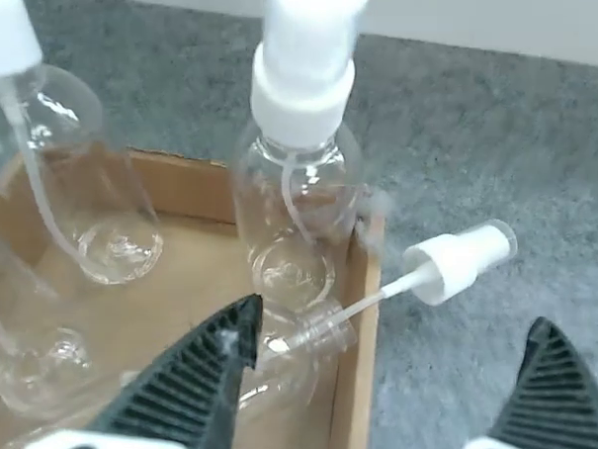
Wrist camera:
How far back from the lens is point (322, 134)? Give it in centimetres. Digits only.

10.2

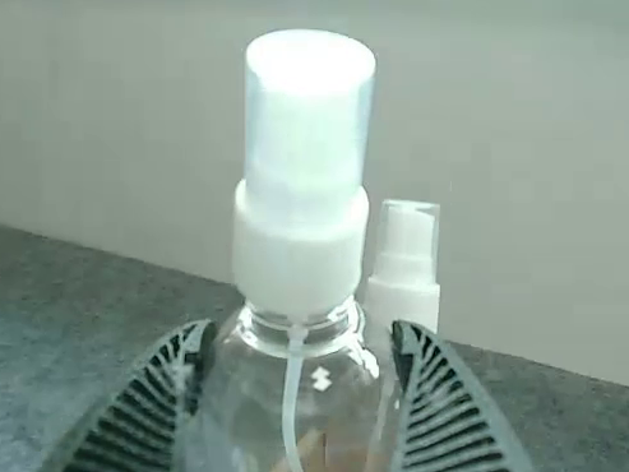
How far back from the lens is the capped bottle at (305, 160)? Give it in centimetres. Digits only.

8.3

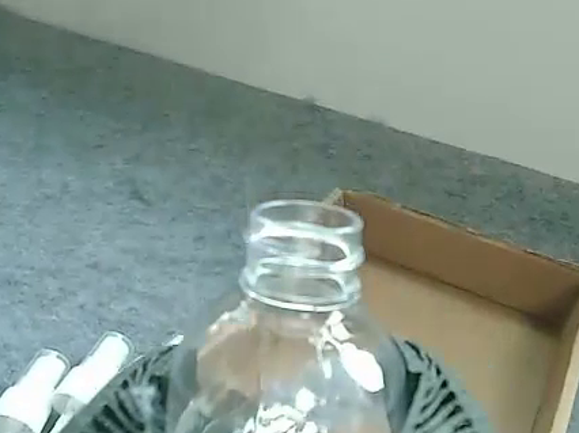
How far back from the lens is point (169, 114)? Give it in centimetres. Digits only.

51.5

